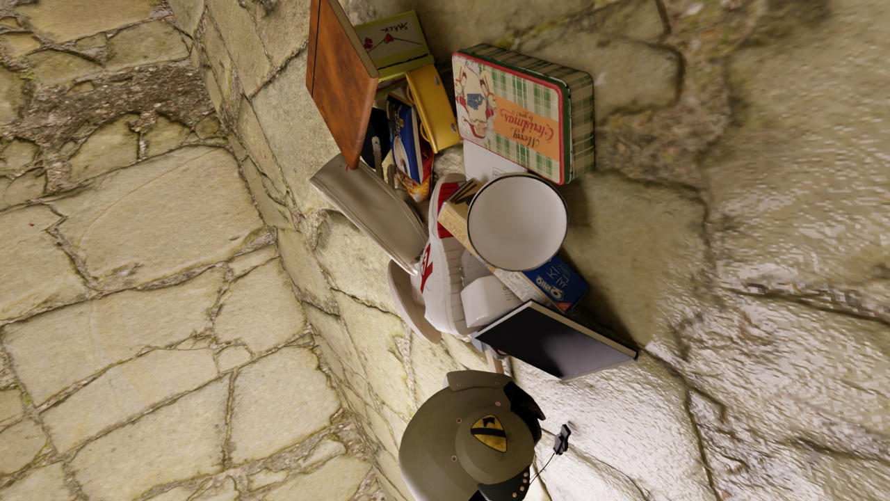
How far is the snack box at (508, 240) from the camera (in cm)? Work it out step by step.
Opposite edges: (465, 181), (586, 292)
Physical size ~ 20.9 cm
Size in the image = sqrt((586 - 465)**2 + (292 - 181)**2) = 164 px
Focal length ~ 640 px
Depth = focal length * physical size / size in the image = 640 * 20.9 / 164 = 81.6 cm
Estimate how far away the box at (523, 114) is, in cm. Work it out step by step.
Opposite edges: (456, 114), (594, 114)
Physical size ~ 15.7 cm
Size in the image = 594 - 456 = 138 px
Depth = focal length * physical size / size in the image = 640 * 15.7 / 138 = 72.8 cm
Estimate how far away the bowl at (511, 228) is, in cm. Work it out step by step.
Opposite edges: (467, 221), (568, 221)
Physical size ~ 11.8 cm
Size in the image = 568 - 467 = 101 px
Depth = focal length * physical size / size in the image = 640 * 11.8 / 101 = 74.8 cm
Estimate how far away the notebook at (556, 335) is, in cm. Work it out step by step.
Opposite edges: (475, 336), (637, 357)
Physical size ~ 21.4 cm
Size in the image = sqrt((637 - 475)**2 + (357 - 336)**2) = 163 px
Depth = focal length * physical size / size in the image = 640 * 21.4 / 163 = 84.0 cm
